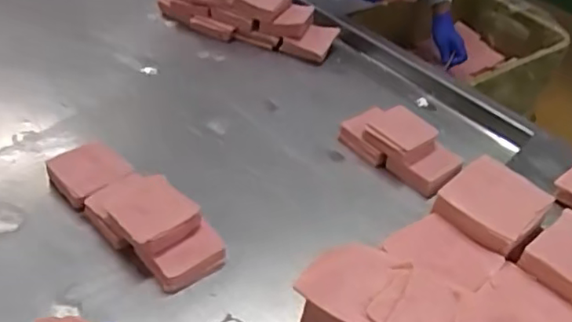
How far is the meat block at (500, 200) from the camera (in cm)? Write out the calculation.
Edge pixels: (451, 178), (533, 232)
Real span: about 10.1 cm
Span in pixels = sqrt((533 - 451)^2 + (232 - 178)^2) = 98 px
Focal length: about 600 px
Depth = focal length * real span / span in pixels = 600 * 10.1 / 98 = 61.8 cm
